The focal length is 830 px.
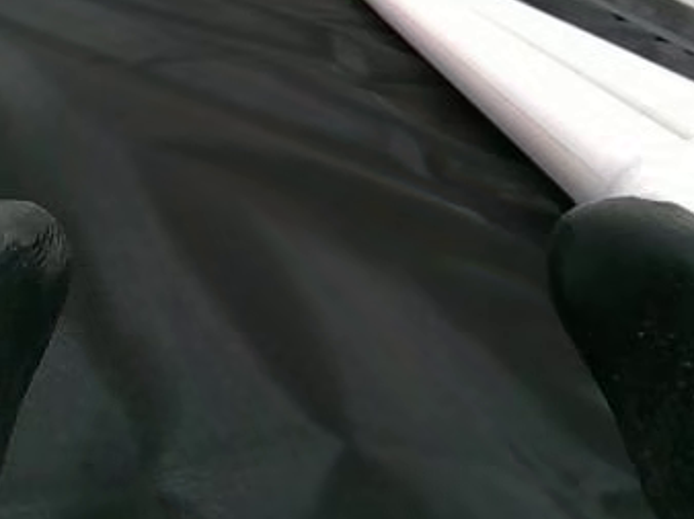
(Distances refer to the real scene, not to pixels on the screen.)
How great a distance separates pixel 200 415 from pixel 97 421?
2.3 centimetres

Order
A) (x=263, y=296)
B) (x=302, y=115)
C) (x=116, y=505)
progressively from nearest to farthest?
(x=116, y=505) → (x=263, y=296) → (x=302, y=115)

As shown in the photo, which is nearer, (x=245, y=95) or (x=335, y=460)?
(x=335, y=460)

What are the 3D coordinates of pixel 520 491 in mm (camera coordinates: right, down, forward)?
(36, 49, 190)

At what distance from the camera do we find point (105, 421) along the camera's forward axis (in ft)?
0.59

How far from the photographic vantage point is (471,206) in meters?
0.30

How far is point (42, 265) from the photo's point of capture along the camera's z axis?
87 millimetres

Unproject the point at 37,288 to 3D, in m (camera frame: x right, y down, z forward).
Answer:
(-0.033, 0.003, 0.087)

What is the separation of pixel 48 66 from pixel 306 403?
0.21 meters

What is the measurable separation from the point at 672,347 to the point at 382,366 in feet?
0.45

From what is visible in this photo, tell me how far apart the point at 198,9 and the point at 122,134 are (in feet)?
0.60

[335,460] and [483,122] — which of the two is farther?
[483,122]

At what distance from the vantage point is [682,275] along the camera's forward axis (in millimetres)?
81

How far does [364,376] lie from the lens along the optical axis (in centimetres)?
21.3

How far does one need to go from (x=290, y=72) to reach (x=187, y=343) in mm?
211

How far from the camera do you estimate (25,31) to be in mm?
362

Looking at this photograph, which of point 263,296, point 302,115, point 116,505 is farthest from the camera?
point 302,115

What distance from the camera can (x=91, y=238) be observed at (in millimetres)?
233

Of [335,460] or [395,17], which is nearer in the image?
[335,460]

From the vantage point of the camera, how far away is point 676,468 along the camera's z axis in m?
0.08

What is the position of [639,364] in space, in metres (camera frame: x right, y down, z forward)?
(0.029, 0.010, 0.088)

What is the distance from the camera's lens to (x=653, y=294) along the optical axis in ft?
0.28
